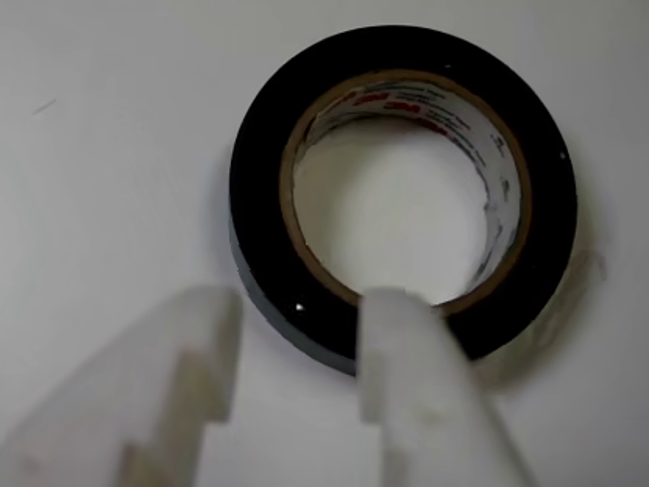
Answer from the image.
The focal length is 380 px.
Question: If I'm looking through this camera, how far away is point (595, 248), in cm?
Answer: about 16.9 centimetres

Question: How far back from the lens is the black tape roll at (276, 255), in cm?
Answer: about 12.7 centimetres

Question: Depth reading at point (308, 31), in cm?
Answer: about 15.6 centimetres

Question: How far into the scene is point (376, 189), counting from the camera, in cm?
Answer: about 15.6 centimetres

